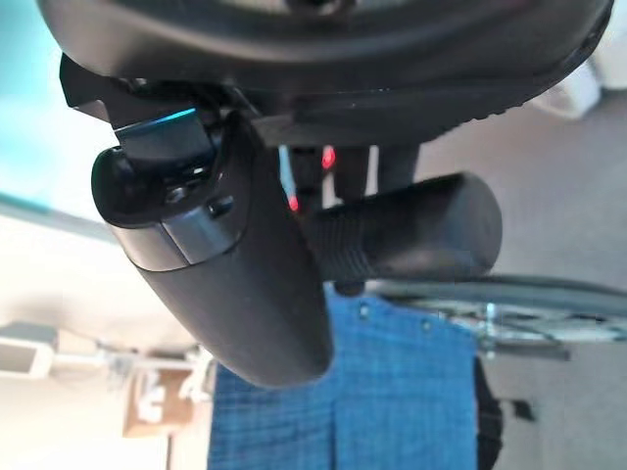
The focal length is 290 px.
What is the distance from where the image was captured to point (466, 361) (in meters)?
0.38

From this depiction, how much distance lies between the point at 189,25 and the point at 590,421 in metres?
0.84

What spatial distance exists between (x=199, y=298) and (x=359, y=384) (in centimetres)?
22.2

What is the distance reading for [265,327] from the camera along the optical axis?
0.07 metres

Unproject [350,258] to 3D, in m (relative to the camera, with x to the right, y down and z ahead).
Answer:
(0.012, 0.005, 0.088)

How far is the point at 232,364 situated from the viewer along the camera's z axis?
8.1 cm

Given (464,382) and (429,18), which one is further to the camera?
(464,382)

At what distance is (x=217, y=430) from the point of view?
0.535ft

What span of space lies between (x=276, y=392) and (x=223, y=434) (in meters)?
0.04

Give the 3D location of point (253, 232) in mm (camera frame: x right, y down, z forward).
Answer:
(-12, -2, 61)

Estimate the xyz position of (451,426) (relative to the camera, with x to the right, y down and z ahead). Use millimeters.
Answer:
(155, 203, 326)

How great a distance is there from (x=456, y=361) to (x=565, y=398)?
443 mm

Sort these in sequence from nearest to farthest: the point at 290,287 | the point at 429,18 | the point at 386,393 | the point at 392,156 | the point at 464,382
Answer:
the point at 429,18, the point at 290,287, the point at 392,156, the point at 386,393, the point at 464,382

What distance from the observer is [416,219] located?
0.08 meters

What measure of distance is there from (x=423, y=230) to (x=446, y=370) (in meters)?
0.34

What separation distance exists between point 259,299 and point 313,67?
48mm

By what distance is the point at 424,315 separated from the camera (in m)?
0.35

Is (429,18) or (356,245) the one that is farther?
(356,245)

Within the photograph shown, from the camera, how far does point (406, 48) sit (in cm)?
4.3

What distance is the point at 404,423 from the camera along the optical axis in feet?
0.90

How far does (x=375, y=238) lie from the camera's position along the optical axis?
0.09 m

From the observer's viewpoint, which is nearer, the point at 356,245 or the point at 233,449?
the point at 356,245

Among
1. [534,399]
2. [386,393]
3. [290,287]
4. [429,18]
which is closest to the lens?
[429,18]
